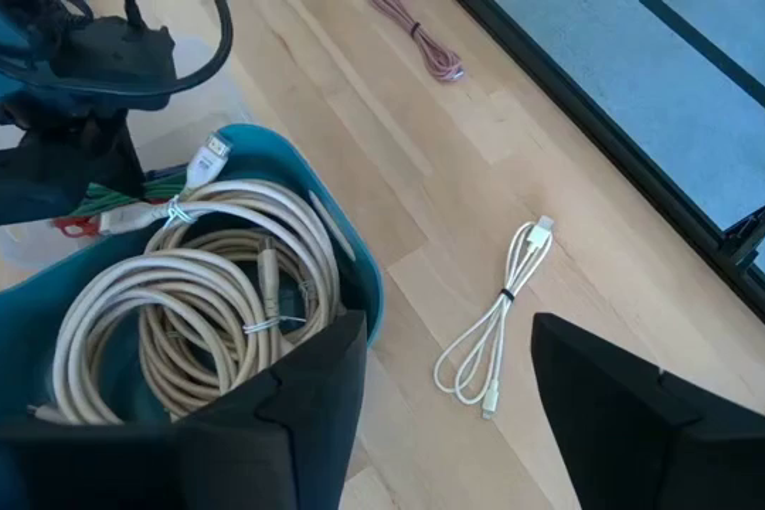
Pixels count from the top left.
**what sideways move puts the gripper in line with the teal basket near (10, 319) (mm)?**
Close to 290 millimetres left.

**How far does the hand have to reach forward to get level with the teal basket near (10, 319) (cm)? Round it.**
19 centimetres more.

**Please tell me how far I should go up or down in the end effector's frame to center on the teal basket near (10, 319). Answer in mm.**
It's 100 millimetres down in the gripper's frame.

